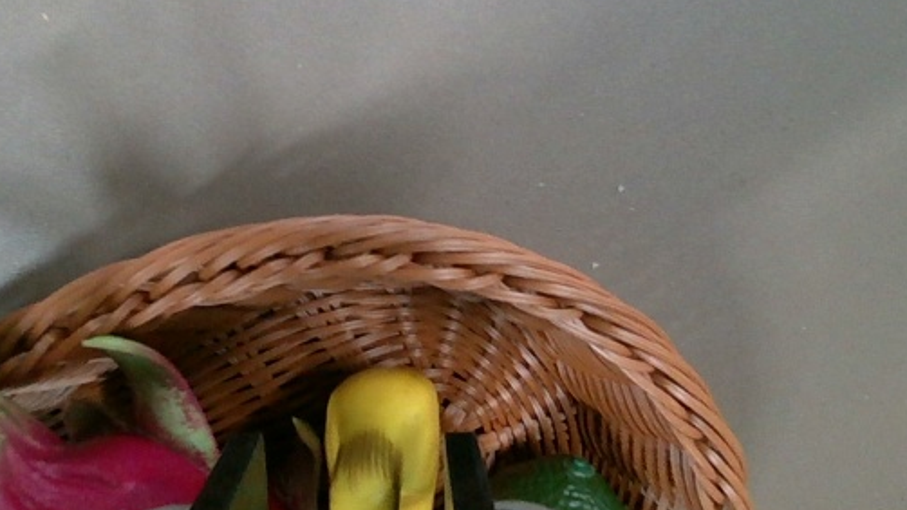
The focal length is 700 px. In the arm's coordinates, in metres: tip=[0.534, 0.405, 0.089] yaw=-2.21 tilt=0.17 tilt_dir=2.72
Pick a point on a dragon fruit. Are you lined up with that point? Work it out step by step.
Dragon fruit: pixel (53, 483)
Going straight down, the gripper lands at: (353, 469)
Error right in the image ≈ -0.072 m
Error up in the image ≈ -0.005 m
Image right, in the arm's axes = (cos(yaw), sin(yaw)) = (cos(-2.21), sin(-2.21)) = (-0.597, -0.803)
Image up, in the arm's axes = (-sin(yaw), cos(yaw)) = (0.803, -0.597)
Move = error right × image right + error up × image up = -0.072 × (-0.597, -0.803) + (-0.005) × (0.803, -0.597) = (0.039, 0.061) m
Target = tip + move = (0.534, 0.405) + (0.039, 0.061) = (0.573, 0.466) m
Length of the move = √(0.039² + 0.061²) = 0.072 m
Lined up (within 0.02 m)? 0.072 ≥ 0.02, so no
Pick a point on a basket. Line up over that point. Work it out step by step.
Basket: pixel (542, 302)
Going straight down, the gripper lands at: (353, 469)
Error right in the image ≈ 0.050 m
Error up in the image ≈ 0.030 m
Image right, in the arm's axes = (cos(yaw), sin(yaw)) = (cos(-2.21), sin(-2.21)) = (-0.597, -0.803)
Image up, in the arm's axes = (-sin(yaw), cos(yaw)) = (0.803, -0.597)
Move = error right × image right + error up × image up = 0.050 × (-0.597, -0.803) + 0.030 × (0.803, -0.597) = (-0.006, -0.058) m
Target = tip + move = (0.534, 0.405) + (-0.006, -0.058) = (0.528, 0.347) m
Length of the move = √((-0.006)² + (-0.058)²) = 0.058 m
Lined up to begin with (within 0.02 m)? 0.058 ≥ 0.02, so no
